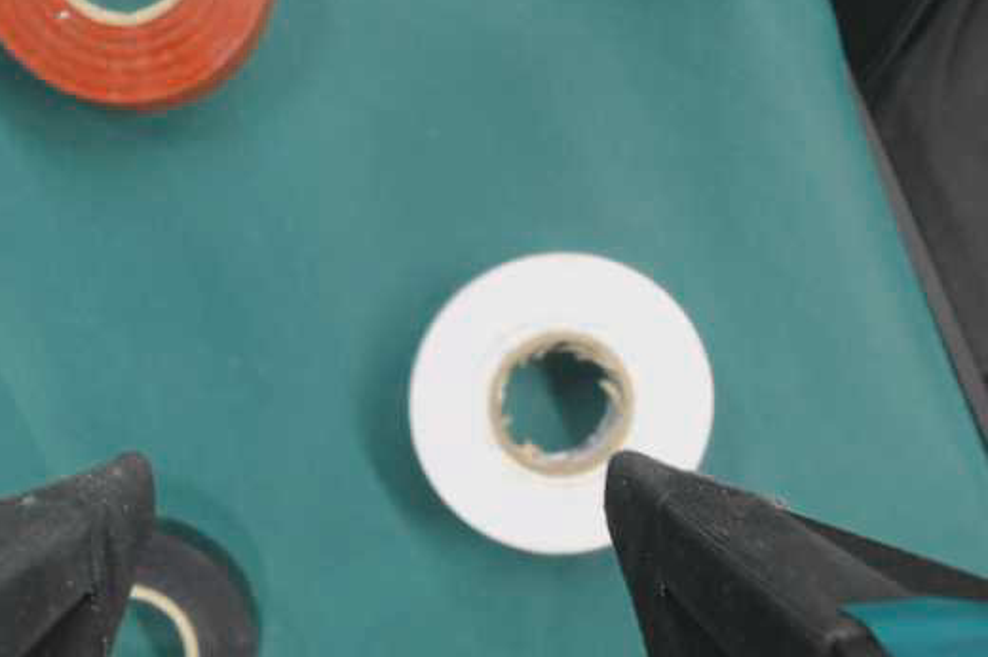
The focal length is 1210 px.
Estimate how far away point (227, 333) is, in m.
0.327
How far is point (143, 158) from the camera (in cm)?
32.2
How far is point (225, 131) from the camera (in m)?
0.321
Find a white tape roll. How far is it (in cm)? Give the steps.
Position in the image: (589, 306)
Endpoints: (442, 499), (669, 297)
Size in the image = √((669 - 442)² + (499 - 297)²) = 304 px
Actual size ≈ 7.7 cm
Distance from the camera = focal length × actual size / size in the image = 1210 × 7.7 / 304 = 30.6 cm
